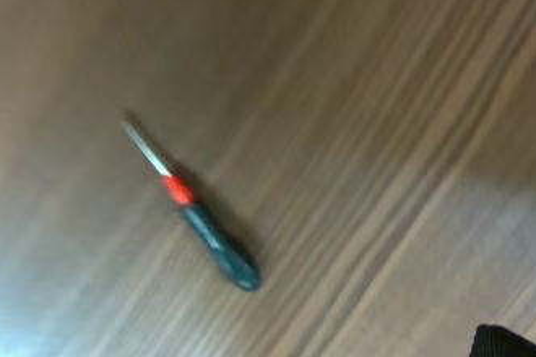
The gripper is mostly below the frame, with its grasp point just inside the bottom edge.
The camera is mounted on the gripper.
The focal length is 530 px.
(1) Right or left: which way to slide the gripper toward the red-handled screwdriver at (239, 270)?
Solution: Right
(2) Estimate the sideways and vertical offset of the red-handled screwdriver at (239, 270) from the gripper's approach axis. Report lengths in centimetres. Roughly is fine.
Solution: 2cm to the right, 15cm down
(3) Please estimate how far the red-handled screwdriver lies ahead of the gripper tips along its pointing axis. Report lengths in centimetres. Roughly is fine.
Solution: Around 22cm
